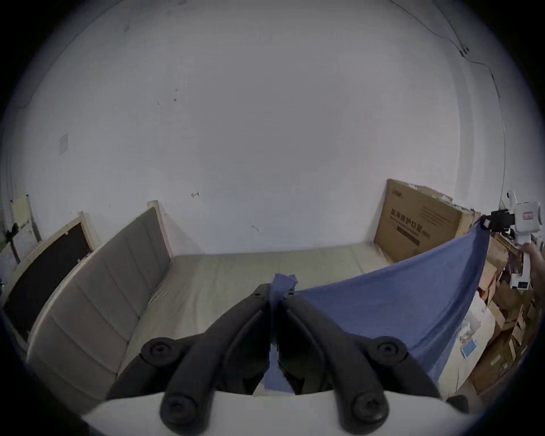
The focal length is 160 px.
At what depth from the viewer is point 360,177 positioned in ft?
2.99

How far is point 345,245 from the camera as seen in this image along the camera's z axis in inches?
42.90

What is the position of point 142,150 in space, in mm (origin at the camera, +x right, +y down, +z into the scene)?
(-749, -394, 673)

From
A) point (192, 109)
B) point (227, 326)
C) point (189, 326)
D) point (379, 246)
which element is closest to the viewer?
point (227, 326)

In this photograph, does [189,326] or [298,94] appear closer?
[189,326]

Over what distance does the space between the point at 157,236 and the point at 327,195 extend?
1040 mm

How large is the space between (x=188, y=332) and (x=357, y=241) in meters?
1.21

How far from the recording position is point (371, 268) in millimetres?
835

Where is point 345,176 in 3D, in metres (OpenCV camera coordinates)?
(0.438, -0.256, 0.897)

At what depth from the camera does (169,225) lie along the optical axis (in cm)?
88.1

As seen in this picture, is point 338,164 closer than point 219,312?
No

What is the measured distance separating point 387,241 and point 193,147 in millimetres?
1383

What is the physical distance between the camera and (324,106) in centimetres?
71.1

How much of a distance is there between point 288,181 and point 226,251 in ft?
1.92

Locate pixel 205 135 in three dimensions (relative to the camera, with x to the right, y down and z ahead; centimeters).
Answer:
(-34.3, -43.0, 71.4)

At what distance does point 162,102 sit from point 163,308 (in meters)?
1.06

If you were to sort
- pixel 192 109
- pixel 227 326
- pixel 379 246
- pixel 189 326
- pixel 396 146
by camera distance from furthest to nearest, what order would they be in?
pixel 379 246 > pixel 396 146 > pixel 192 109 > pixel 189 326 > pixel 227 326

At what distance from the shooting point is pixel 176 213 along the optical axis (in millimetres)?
859

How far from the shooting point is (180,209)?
85.4cm

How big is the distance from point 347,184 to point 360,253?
47.7 centimetres

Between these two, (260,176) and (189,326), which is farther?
(260,176)

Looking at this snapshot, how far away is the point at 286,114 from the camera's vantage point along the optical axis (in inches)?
28.29

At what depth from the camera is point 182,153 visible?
2.401 feet
